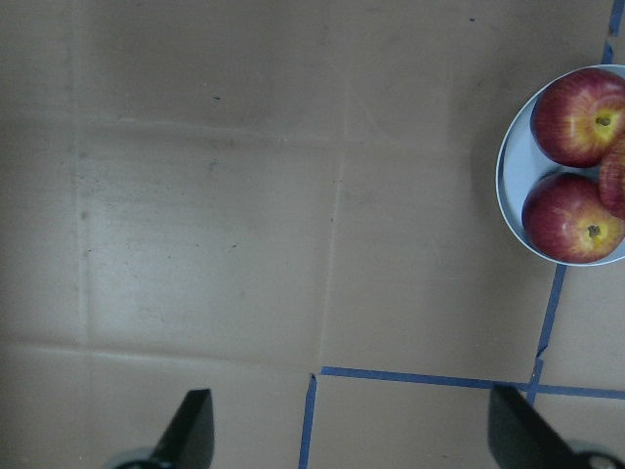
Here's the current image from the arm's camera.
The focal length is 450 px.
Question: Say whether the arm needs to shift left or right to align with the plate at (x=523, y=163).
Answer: Looks like right.

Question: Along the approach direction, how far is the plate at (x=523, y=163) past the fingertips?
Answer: Still 27.9 cm.

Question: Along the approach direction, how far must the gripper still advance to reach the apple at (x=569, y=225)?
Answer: Around 22.4 cm to go.

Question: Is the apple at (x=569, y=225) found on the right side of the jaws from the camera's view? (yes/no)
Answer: yes

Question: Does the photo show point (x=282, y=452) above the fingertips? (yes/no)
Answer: No.

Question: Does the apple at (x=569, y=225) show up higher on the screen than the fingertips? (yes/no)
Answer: Yes.

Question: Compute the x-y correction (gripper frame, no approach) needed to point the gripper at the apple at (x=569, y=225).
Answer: You'd move 20.0 cm right and 4.1 cm up.

